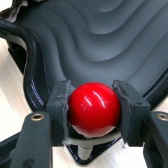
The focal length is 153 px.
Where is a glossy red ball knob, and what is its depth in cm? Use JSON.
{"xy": [93, 108], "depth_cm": 8.3}
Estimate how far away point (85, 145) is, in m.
0.109
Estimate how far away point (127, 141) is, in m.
0.078
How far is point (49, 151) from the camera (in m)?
0.050
